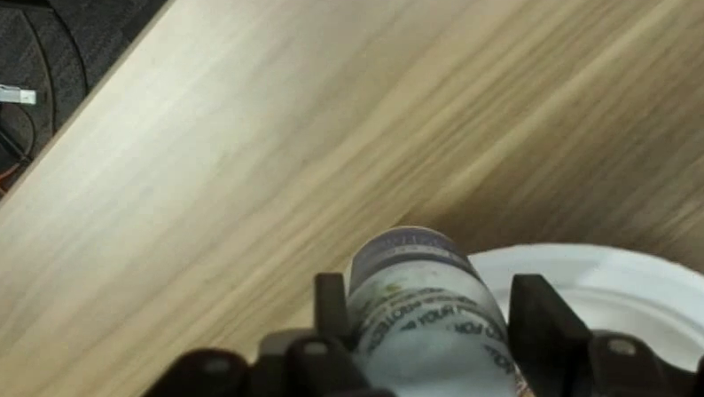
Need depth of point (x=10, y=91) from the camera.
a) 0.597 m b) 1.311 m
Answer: b)
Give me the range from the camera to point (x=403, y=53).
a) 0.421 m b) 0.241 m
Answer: b)
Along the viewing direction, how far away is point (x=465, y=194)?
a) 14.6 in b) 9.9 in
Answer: b)
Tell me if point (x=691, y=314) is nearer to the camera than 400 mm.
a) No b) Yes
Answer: b)
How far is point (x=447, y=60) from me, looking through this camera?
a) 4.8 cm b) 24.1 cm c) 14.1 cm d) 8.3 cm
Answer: b)
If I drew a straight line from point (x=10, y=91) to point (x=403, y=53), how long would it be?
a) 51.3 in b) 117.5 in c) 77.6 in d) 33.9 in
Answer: a)
